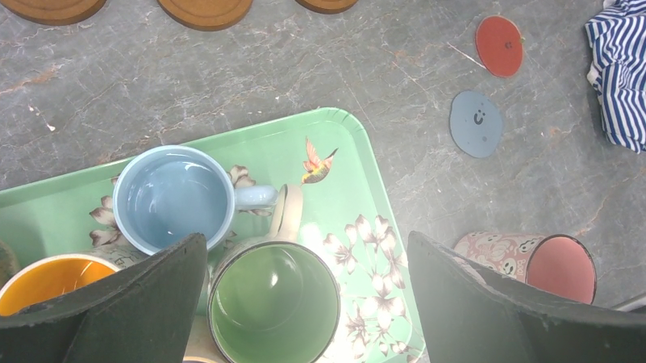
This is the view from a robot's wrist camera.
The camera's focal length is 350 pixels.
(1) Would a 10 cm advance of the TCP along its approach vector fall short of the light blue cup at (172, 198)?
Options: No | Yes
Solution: Yes
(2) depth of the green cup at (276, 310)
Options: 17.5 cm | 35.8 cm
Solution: 35.8 cm
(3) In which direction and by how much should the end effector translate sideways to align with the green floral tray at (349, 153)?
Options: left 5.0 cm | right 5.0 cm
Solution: right 5.0 cm
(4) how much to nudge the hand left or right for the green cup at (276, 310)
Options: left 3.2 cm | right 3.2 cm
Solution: left 3.2 cm
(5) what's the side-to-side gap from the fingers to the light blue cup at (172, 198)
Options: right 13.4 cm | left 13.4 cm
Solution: left 13.4 cm
